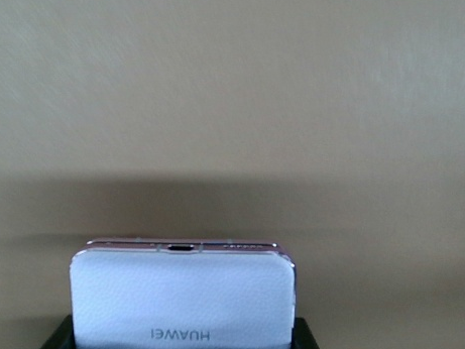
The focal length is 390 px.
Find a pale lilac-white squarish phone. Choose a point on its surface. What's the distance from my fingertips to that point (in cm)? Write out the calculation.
Where the fingertips would meet: at (185, 330), depth ≈ 16.4 cm
Pale lilac-white squarish phone: at (183, 322), depth ≈ 12.4 cm
Ahead = object depth − fingertip depth = 12.4 − 16.4 = -4.0 cm
Right of the fingertips ≈ 0.2 cm
Down from the fingertips ≈ -1.8 cm
Straight-line distance = √(ahead² + right² + down²) = √((-4.0)² + 0.2² + (-1.8)²) = 4.4 cm
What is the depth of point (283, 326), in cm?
12.5
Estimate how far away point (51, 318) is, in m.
0.167
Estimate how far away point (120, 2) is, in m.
0.154
